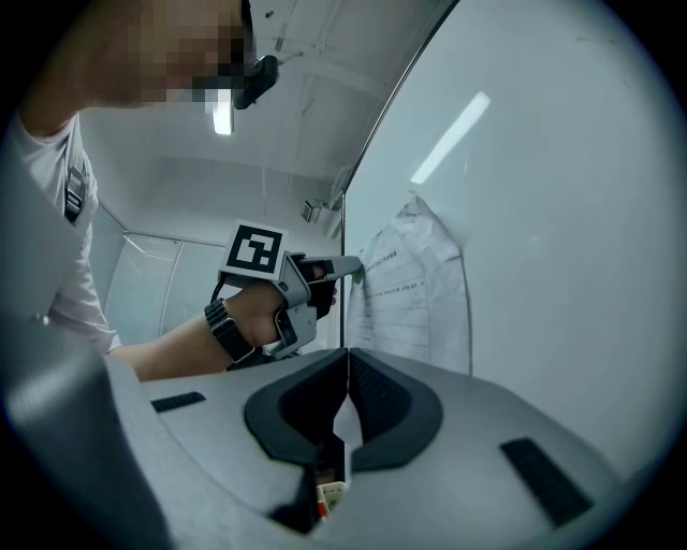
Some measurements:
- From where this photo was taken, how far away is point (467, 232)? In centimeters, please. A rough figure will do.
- about 10 cm
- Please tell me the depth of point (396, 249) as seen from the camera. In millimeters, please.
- about 176 mm
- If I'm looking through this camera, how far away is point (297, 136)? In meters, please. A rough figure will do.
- about 1.75 m
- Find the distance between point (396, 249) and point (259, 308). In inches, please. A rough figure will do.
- about 7 in
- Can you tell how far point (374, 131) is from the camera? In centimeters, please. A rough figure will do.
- about 27 cm
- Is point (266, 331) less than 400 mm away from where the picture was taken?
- yes
